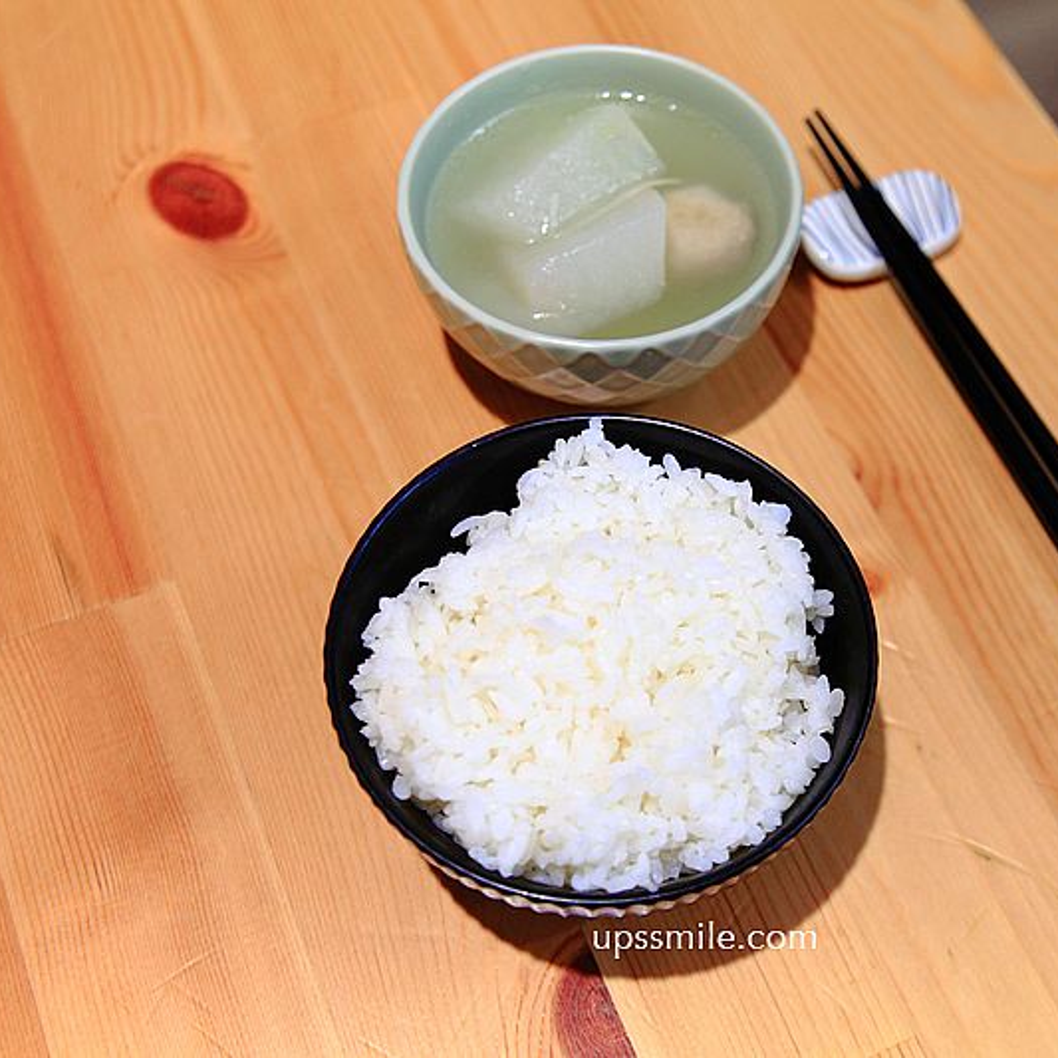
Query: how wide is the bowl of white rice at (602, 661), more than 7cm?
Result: yes
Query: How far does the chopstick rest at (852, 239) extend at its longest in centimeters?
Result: 4.5cm
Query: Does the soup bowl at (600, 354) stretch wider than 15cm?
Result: no
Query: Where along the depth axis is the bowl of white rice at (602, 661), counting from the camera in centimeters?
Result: 47.2cm
